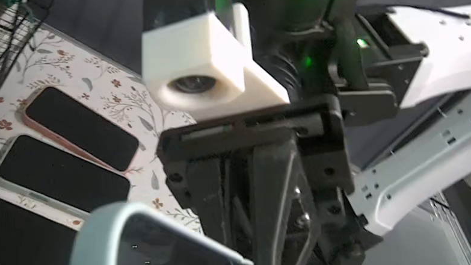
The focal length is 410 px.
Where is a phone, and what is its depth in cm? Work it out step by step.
Position in the image: (58, 114)
Edges: (30, 99), (132, 158)
Apparent size = √((132 - 30)² + (158 - 99)²) = 118 px
Real size ≈ 14.7 cm
Distance = focal length · real size / apparent size = 410 · 14.7 / 118 = 51.1 cm
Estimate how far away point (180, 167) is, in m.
0.20
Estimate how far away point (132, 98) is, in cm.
63.7
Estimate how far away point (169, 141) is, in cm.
21.2
